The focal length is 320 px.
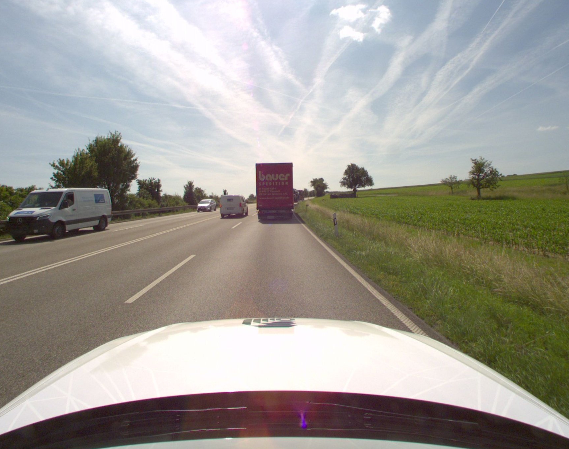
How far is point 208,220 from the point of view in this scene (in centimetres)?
2295

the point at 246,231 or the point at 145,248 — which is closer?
the point at 145,248

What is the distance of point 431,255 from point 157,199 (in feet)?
125

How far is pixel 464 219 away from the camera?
22077 mm

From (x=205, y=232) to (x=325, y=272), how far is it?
952 cm

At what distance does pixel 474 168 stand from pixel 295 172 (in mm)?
40954

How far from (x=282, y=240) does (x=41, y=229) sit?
11026 millimetres

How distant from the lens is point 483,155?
5031 cm

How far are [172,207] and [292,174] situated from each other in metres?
20.5

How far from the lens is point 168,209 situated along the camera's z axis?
35314 mm

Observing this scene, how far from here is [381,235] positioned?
1253 centimetres

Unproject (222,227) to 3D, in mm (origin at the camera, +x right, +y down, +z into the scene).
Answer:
(-3428, 150, 17342)

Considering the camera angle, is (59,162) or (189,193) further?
(189,193)

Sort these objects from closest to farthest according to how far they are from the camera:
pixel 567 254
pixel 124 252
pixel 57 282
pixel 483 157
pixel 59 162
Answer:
1. pixel 57 282
2. pixel 124 252
3. pixel 567 254
4. pixel 59 162
5. pixel 483 157

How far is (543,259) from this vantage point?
10.9 m

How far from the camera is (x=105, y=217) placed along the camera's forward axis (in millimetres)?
17461

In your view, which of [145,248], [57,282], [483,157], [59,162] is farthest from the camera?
[483,157]

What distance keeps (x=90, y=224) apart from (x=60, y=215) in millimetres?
2032

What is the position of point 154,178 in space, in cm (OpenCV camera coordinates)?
(-1697, -590, 4015)

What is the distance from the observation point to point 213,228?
17.0m

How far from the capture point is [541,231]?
49.1 feet

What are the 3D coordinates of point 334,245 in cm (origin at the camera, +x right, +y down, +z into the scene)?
(151, 63, 1034)

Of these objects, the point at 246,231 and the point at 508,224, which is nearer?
the point at 246,231
